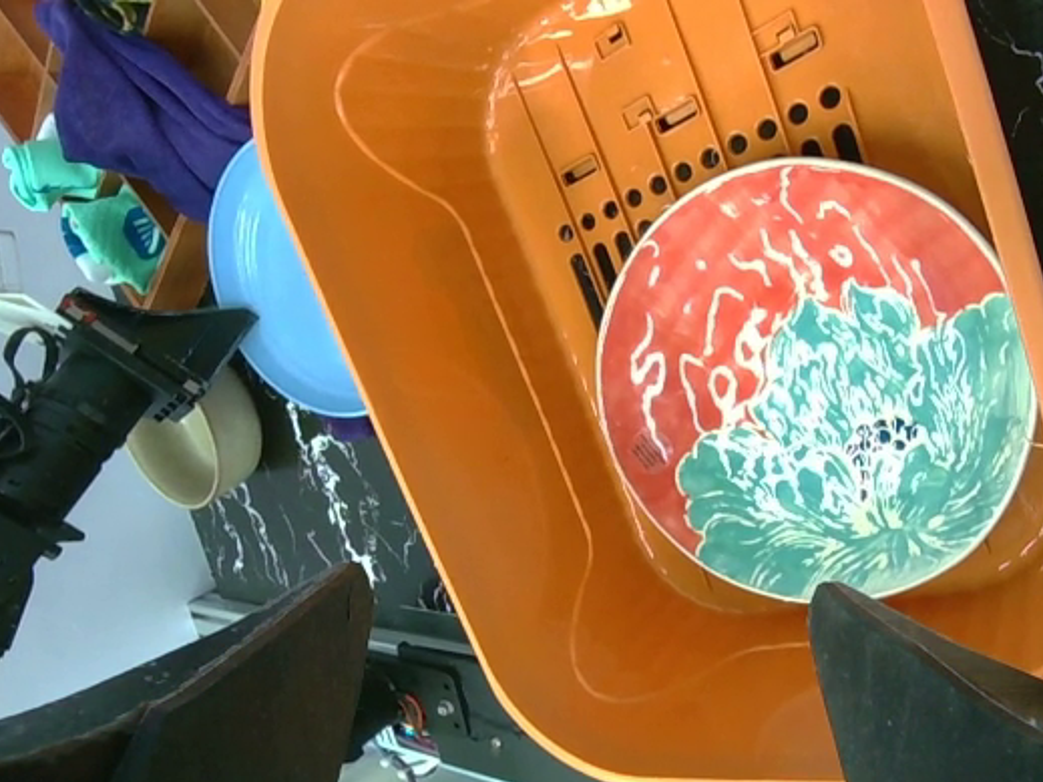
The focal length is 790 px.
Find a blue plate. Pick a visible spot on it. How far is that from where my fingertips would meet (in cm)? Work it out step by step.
Where the fingertips would meet: pixel (581, 593), depth ≈ 14.9 cm
Blue plate: pixel (290, 346), depth ≈ 58.1 cm
Forward = object depth - fingertip depth = 58.1 - 14.9 = 43.2 cm
Right of the fingertips ≈ -22.1 cm
Down from the fingertips ≈ -12.6 cm
Straight-line distance = √(forward² + right² + down²) = √(43.2² + (-22.1)² + (-12.6)²) = 50.1 cm
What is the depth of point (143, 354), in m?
0.519
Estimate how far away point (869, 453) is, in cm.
38.5
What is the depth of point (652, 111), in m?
0.400
